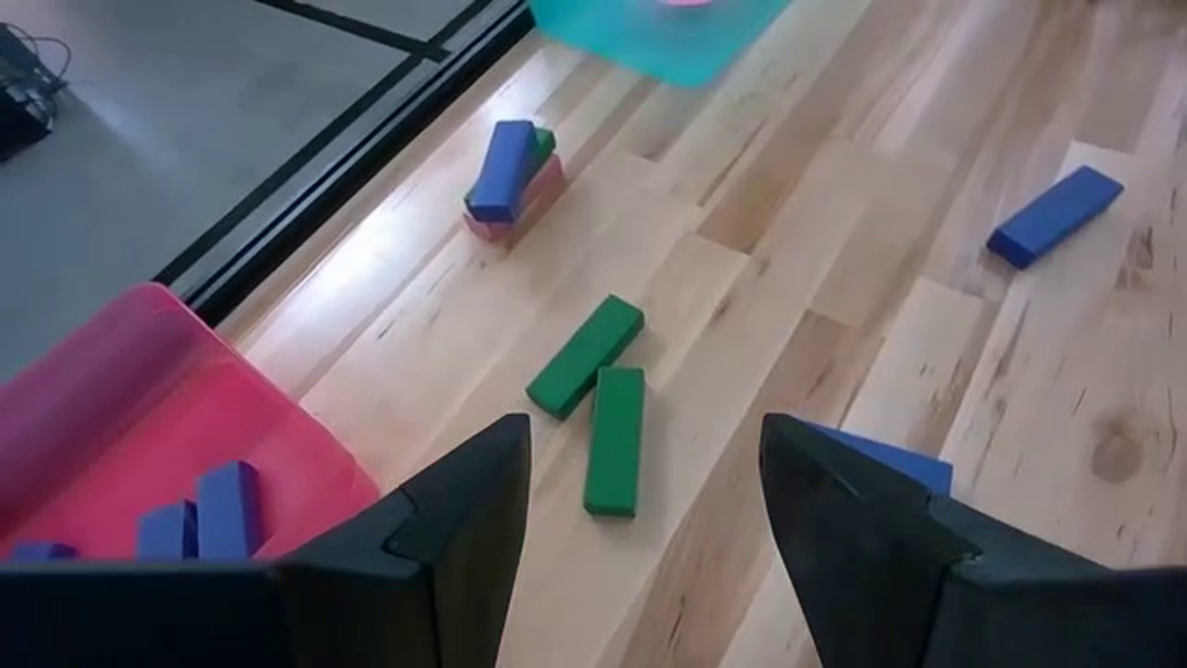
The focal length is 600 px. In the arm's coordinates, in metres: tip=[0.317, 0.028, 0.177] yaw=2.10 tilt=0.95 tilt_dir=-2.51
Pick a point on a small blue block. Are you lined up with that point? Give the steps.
Small blue block: pixel (496, 195)
Going straight down, the gripper lands at: (683, 617)
Offset right in the image ~ -0.091 m
Offset up in the image ~ 0.221 m
Image right, in the arm's axes = (cos(yaw), sin(yaw)) = (cos(2.10), sin(2.10)) = (-0.505, 0.863)
Image up, in the arm's axes = (-sin(yaw), cos(yaw)) = (-0.863, -0.505)
Move = offset right * image right + offset up * image up = -0.091 * (-0.505, 0.863) + 0.221 * (-0.863, -0.505) = (-0.145, -0.190) m
Target = tip + move = (0.317, 0.028) + (-0.145, -0.190) = (0.172, -0.162) m
Distance to move = sqrt((-0.145)**2 + (-0.190)**2) = 0.239 m
Lined up (within 0.02 m)? 0.239 >= 0.02, so no
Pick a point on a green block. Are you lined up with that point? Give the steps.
Green block: pixel (603, 336)
Going straight down, the gripper lands at: (683, 617)
Offset right in the image ~ -0.032 m
Offset up in the image ~ 0.138 m
Image right, in the arm's axes = (cos(yaw), sin(yaw)) = (cos(2.10), sin(2.10)) = (-0.505, 0.863)
Image up, in the arm's axes = (-sin(yaw), cos(yaw)) = (-0.863, -0.505)
Move = offset right * image right + offset up * image up = -0.032 * (-0.505, 0.863) + 0.138 * (-0.863, -0.505) = (-0.103, -0.097) m
Target = tip + move = (0.317, 0.028) + (-0.103, -0.097) = (0.214, -0.069) m
Distance to move = sqrt((-0.103)**2 + (-0.097)**2) = 0.141 m
Lined up (within 0.02 m)? 0.141 >= 0.02, so no
